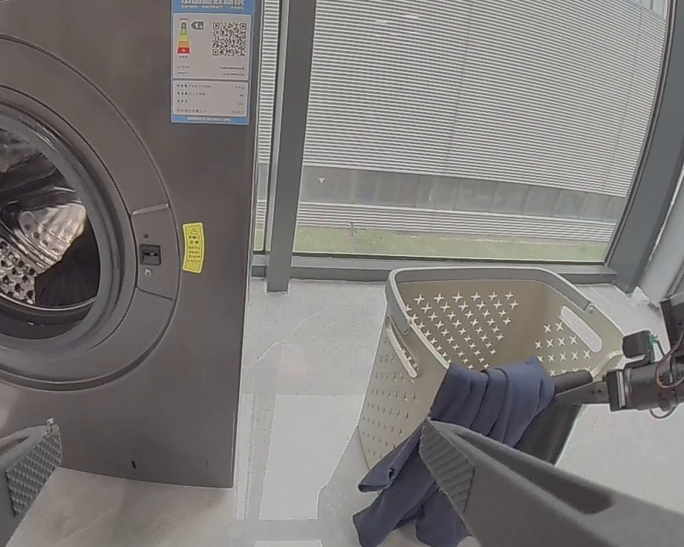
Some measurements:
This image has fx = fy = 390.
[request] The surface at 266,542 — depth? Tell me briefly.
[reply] Estimated at 55.1 centimetres.
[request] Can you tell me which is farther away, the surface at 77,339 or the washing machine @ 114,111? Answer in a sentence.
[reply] The surface at 77,339 is farther.
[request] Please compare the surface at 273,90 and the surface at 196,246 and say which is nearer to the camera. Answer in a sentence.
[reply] Pretty sure it's the surface at 196,246.
